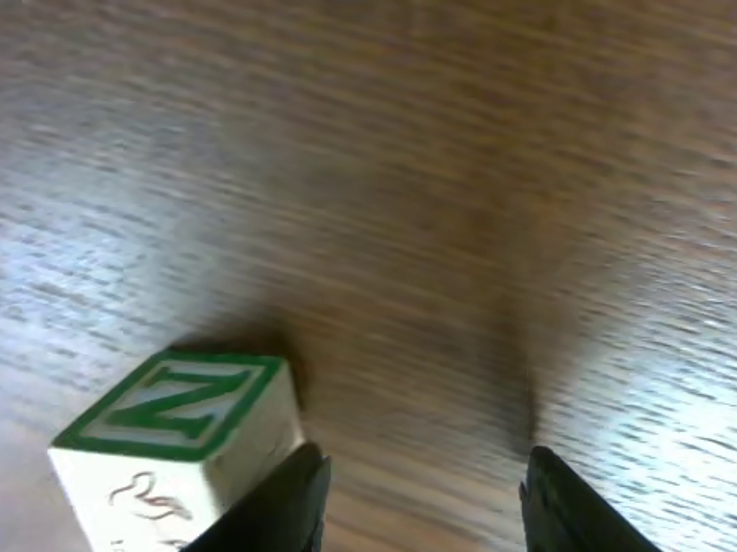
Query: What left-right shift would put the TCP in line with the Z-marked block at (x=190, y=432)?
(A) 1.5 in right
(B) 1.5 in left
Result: (B)
